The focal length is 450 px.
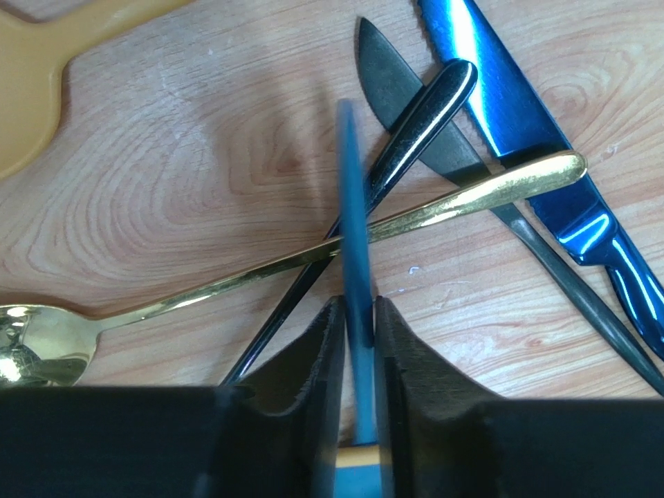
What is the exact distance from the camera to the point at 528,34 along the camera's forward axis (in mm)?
119

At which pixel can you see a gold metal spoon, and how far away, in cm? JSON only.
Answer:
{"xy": [225, 281], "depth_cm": 14.3}

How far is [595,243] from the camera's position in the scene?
0.484ft

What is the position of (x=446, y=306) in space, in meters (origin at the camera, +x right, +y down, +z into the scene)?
(0.041, 0.021, 0.158)

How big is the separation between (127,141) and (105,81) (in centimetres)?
1.5

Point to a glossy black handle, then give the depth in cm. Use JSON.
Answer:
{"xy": [411, 119], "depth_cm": 12.4}

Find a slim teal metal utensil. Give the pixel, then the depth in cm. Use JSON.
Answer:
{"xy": [352, 207], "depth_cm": 12.8}

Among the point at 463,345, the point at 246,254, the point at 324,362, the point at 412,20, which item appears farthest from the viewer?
the point at 463,345

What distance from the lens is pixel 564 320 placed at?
0.551ft

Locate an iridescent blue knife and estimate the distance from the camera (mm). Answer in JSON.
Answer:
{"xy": [557, 187], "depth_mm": 130}

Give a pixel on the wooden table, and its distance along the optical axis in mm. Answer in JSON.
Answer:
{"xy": [172, 187], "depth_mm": 128}

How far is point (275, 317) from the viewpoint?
0.151 meters

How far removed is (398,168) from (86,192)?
8.6cm

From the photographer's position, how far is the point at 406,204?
138 millimetres

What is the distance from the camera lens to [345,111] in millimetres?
121

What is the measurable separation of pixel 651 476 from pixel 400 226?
0.110 meters

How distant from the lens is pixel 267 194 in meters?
0.132

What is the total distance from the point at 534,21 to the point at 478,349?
4.46 inches

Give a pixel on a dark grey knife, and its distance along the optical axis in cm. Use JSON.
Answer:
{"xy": [536, 250], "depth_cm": 14.8}

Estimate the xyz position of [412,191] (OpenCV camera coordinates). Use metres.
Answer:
(0.025, -0.018, 0.136)

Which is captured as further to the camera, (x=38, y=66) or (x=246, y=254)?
(x=246, y=254)

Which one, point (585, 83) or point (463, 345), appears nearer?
point (585, 83)

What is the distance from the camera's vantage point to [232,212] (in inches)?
5.25
